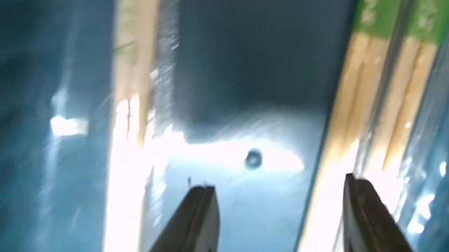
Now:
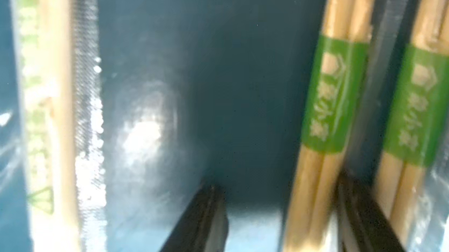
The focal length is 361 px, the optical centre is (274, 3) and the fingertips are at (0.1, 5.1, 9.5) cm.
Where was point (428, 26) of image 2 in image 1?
out of view
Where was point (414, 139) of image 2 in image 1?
[430, 22]
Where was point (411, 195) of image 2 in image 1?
[425, 67]
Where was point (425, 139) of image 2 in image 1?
[438, 23]
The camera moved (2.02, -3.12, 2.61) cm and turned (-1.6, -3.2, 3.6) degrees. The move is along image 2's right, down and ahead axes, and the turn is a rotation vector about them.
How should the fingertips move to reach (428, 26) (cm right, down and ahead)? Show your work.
Match in image 1: out of view, so can't triangulate
Depth ≈ 8.7 cm
Right of the camera = (x − centre x) × depth ÷ focal length = (428 − 274) × 8.7 ÷ 361 = 3.7 cm
Down from the camera = (y − centre y) × depth ÷ focal length = (26 − 3) × 8.7 ÷ 361 = 0.6 cm
From the fingertips = (right, down, depth) − fingertips = (3.7, 0.6, 8.7) − (0.1, 5.1, 9.5) = (3.6, -4.5, -0.8) cm
Between the fingers? no
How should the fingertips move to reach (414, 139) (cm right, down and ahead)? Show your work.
Match in image 1: (430, 22)
Lens distortion: small
Corrected for the turn = (430, 22) rotated by (1.6, 3.2, -3.6) degrees = (455, 2)
Disparity in y = 2 − 139 = -137 px
Pixels from centre = 2 − 3 = -1 px
Depth = (focal length × move down − pixels from centre × move ahead) ÷ disparity = (361 × (-3.12) − (-1) × 2.61) ÷ (-137) = (-1126.32 − (-2.61)) ÷ (-137) = -1123.71 ÷ (-137) = 8.2 cm
Right of the camera ≈ 3.2 cm
Down from the camera ≈ 2.9 cm
From the fingertips = (right, down, depth) − fingertips = (3.2, 2.9, 8.2) − (0.1, 5.1, 9.5) = (3.1, -2.2, -1.3) cm
Between the fingers? no
